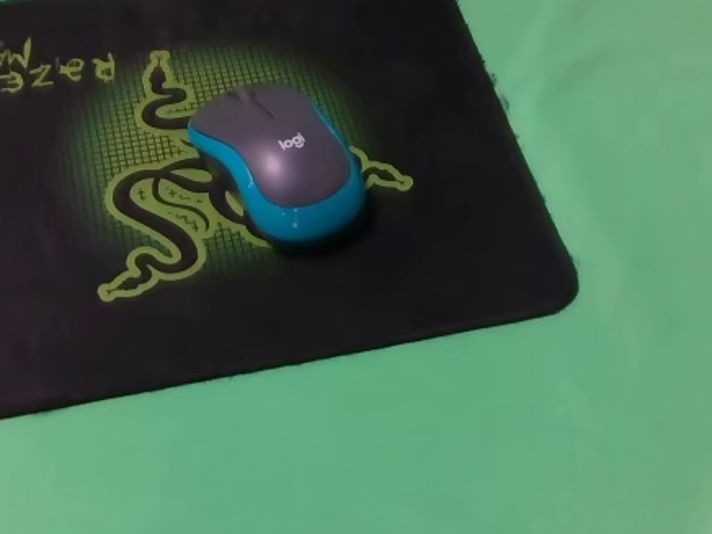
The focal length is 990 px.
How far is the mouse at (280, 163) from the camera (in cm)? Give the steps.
True size ≈ 5.0 cm
Edge pixels: (241, 193), (332, 125)
Apparent size = √((332 − 241)² + (193 − 125)²) = 114 px
Distance = focal length × true size ÷ apparent size = 990 × 5.0 ÷ 114 = 43.4 cm
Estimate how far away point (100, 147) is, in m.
0.467
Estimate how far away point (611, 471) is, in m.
0.382
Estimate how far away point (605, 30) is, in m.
0.515
